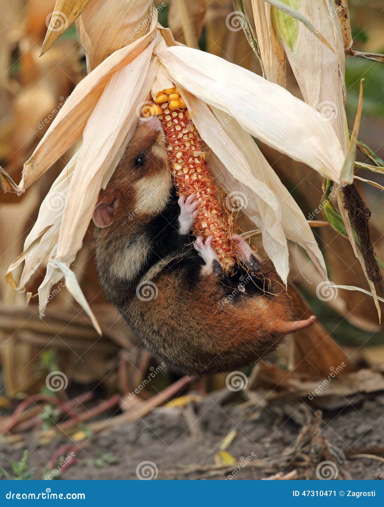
Operator: Need depth of the dried corn husk at (x=256, y=107) from the camera. (in millimetres) Answer in JSON.
Robot: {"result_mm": 416}
Operator: Distance of the pale husk leaf at (x=107, y=143) from the lens, in millimetres? Answer in JSON.
Robot: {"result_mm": 434}
Operator: Distance between the corn cob core at (x=193, y=172) and the dried corn husk at (x=256, y=107) please
(in millimetres) Answer in JSON.
Robot: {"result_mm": 68}
